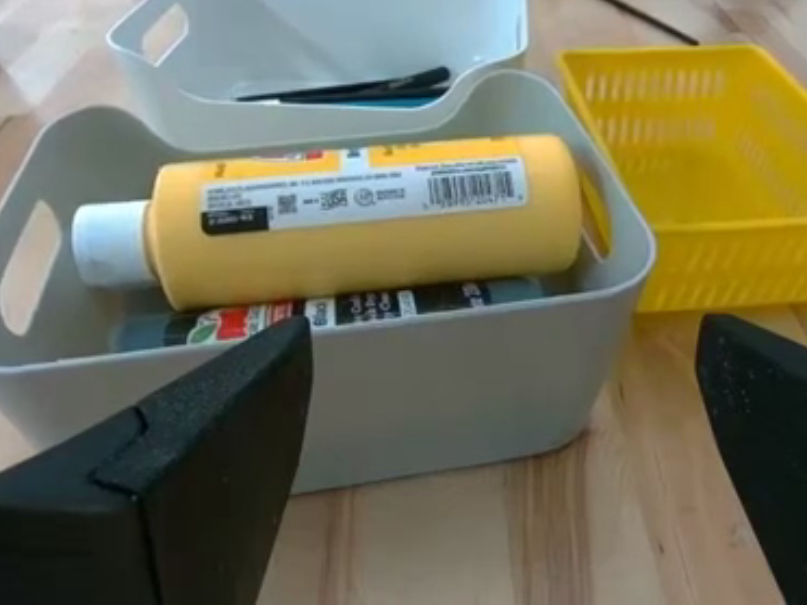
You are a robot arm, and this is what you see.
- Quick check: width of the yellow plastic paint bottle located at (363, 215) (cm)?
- 4.6 centimetres.
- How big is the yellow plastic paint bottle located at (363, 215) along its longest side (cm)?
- 16.3 centimetres.
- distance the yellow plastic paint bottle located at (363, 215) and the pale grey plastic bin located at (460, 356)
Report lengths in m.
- 0.055 metres.
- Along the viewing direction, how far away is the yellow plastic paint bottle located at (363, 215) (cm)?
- 22.0 centimetres.
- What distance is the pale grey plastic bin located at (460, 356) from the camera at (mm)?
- 194 millimetres.
